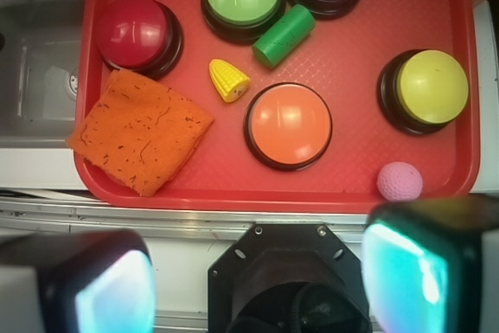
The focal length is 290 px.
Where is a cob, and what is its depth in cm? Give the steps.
Position in the image: (229, 80)
Edge pixels: (210, 63), (242, 95)
Apparent span = √((242 - 210)² + (95 - 63)²) = 45 px
Real span ≈ 4.3 cm
Distance = focal length × real span / apparent span = 290 × 4.3 / 45 = 27.7 cm
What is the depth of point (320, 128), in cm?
25.8
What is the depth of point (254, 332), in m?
0.20
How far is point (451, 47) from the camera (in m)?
0.29
